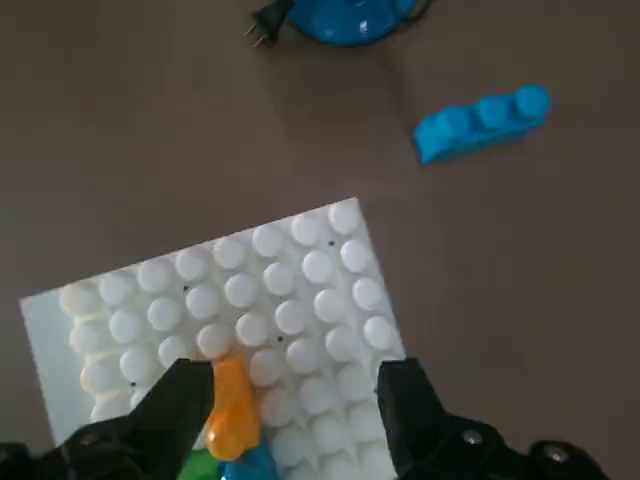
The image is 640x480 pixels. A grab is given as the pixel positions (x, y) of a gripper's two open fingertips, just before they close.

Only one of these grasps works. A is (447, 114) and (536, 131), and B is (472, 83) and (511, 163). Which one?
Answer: B

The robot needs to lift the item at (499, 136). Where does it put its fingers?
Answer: [[472, 98], [486, 156]]

